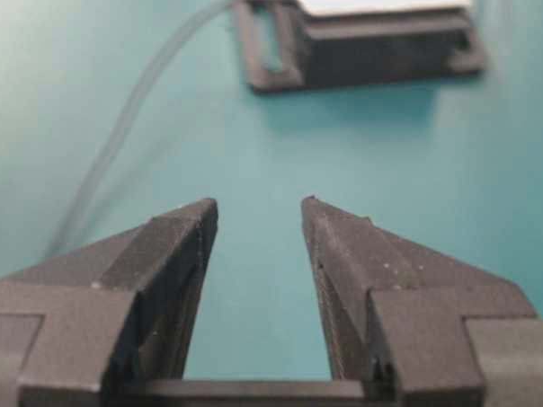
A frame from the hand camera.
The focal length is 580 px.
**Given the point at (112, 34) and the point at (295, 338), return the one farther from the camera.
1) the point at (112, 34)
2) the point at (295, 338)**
1

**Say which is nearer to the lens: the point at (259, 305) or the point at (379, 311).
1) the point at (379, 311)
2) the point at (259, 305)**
1

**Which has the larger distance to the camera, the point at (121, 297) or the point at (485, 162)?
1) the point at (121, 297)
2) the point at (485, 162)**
2

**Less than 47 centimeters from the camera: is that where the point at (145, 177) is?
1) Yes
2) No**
1

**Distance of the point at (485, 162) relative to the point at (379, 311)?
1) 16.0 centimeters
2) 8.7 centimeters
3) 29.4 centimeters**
3

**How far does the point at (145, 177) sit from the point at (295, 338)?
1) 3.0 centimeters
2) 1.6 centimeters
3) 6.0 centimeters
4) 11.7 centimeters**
4

